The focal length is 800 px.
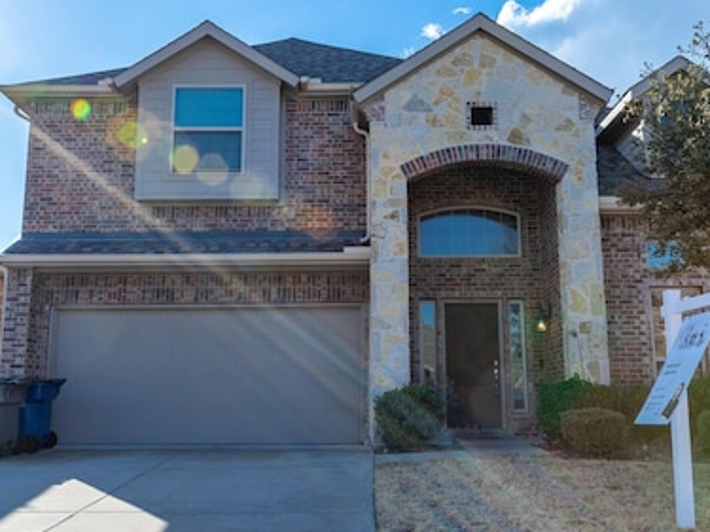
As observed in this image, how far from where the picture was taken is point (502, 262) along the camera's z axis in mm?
12654

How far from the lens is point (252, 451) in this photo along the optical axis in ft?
37.1

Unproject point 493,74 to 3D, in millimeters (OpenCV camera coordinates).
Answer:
(2050, -2838, 11738)

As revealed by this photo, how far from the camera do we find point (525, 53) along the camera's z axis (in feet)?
38.4

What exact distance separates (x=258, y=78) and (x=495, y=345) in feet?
18.6

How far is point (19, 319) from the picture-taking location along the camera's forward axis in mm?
12046

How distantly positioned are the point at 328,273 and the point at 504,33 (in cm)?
444

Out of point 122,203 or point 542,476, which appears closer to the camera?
point 542,476

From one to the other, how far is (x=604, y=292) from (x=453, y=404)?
113 inches

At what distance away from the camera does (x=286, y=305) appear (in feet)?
39.8

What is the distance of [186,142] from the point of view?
12.7 meters

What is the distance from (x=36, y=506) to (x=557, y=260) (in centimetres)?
754

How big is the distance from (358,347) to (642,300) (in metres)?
4.30

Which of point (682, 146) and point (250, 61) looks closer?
point (682, 146)

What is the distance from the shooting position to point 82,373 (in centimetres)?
1218

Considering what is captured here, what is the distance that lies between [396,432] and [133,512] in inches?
158

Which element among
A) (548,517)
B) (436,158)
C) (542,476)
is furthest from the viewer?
(436,158)

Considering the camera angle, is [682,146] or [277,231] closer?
[682,146]

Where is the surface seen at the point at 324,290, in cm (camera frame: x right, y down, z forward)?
(-46, 37, 1211)

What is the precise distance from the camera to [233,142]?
12.7 m

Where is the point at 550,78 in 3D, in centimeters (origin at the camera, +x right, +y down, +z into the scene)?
(291, -280, 1179)

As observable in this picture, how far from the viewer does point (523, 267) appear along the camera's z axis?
1262 centimetres

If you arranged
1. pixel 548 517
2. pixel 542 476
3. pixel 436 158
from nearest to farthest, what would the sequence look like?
pixel 548 517, pixel 542 476, pixel 436 158
